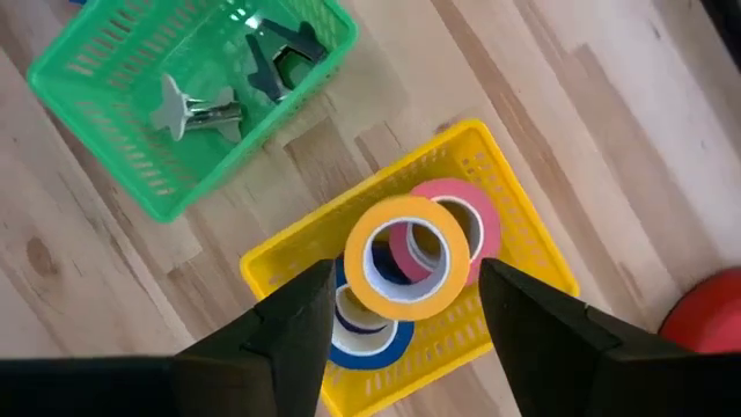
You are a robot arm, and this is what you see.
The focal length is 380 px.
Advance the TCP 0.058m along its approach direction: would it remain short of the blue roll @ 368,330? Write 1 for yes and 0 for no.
1

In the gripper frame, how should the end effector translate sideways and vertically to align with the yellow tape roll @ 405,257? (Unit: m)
0.005 to the right; 0.041 down

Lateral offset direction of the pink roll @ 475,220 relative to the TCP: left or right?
right

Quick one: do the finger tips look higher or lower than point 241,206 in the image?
lower

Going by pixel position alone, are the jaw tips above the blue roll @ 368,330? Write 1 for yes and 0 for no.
1

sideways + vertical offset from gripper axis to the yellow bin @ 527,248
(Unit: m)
0.077 to the right; 0.043 down

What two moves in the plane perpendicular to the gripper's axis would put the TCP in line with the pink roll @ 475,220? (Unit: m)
0.042 to the right; 0.021 down

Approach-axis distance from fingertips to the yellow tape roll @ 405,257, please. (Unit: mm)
87

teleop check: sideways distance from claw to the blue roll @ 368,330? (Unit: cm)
1.6 to the left

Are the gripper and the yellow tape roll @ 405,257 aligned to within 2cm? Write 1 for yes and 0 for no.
0

